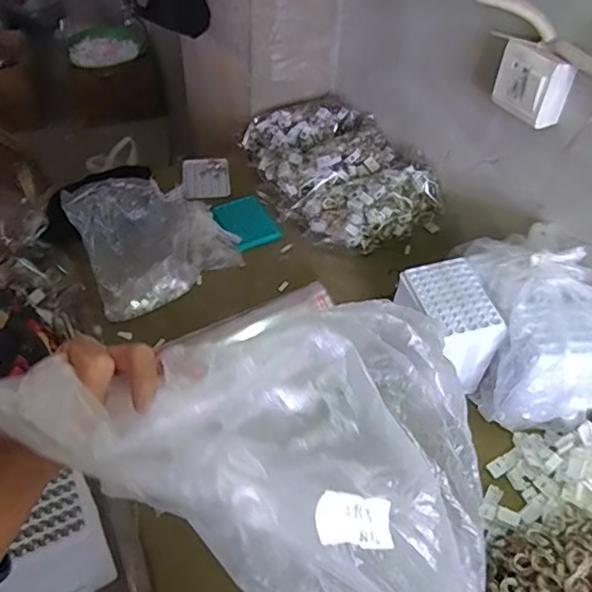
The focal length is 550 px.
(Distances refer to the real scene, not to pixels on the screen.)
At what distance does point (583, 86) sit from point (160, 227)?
2.005ft

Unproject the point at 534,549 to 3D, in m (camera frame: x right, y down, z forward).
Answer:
(0.251, 0.267, 0.582)

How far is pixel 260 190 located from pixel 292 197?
86mm

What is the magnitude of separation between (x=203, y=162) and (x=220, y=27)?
275 millimetres

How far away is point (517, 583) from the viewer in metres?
0.569

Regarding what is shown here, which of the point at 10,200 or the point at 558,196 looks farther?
the point at 10,200

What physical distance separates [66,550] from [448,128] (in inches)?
32.68

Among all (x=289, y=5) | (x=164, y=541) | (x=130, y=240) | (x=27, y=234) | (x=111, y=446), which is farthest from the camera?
(x=289, y=5)

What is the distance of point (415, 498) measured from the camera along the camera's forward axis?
40.3 centimetres

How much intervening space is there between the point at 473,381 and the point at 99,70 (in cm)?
232.8

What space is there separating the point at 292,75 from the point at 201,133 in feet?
1.077

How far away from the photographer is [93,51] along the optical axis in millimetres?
2414

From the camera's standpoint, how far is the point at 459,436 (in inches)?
17.93

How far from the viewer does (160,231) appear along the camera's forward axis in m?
0.879

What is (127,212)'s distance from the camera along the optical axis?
0.826 m

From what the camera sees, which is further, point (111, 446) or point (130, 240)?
point (130, 240)

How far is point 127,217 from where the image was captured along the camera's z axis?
827 mm

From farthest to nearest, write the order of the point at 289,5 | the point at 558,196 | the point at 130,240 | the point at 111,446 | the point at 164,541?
the point at 289,5 > the point at 130,240 > the point at 558,196 > the point at 164,541 > the point at 111,446

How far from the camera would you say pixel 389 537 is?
0.384 meters

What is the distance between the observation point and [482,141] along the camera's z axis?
2.882 feet

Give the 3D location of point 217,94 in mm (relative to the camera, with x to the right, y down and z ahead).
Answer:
(-179, -459, 1261)

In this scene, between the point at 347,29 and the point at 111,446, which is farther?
the point at 347,29

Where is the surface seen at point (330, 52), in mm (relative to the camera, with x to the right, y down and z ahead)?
(72, -503, 1144)
